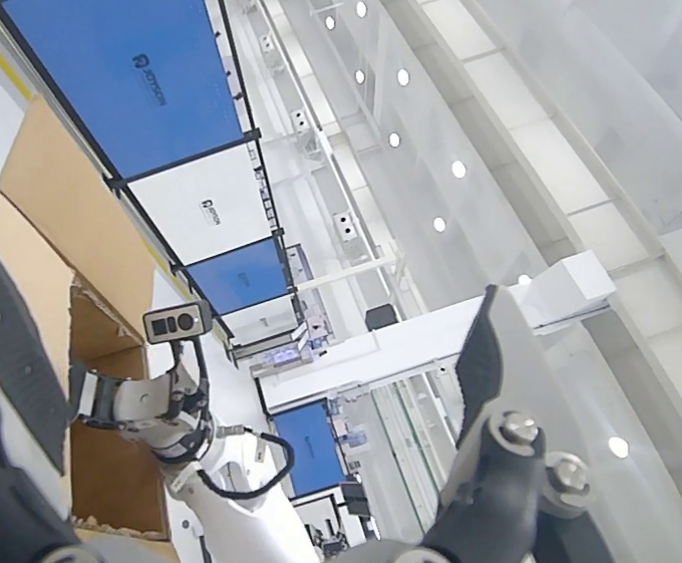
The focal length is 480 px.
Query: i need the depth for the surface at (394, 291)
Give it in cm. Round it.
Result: About 708 cm.
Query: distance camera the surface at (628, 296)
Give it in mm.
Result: Estimated at 4616 mm.
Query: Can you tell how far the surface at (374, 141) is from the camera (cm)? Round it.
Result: Roughly 739 cm.
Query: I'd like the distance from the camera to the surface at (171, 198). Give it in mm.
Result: Estimated at 3584 mm.
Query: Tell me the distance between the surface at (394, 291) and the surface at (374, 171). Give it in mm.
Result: Close to 1813 mm.
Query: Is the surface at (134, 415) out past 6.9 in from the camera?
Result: Yes.
